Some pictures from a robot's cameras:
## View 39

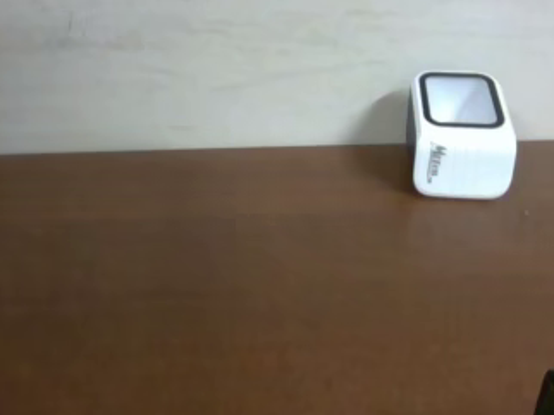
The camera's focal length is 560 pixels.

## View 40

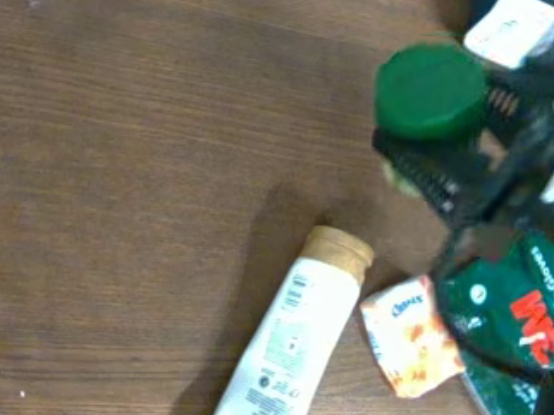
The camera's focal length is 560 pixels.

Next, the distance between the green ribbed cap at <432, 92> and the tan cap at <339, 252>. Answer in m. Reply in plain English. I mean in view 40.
Straight line: 0.117 metres.
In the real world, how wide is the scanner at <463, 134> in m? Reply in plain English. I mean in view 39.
My estimate is 0.094 metres.
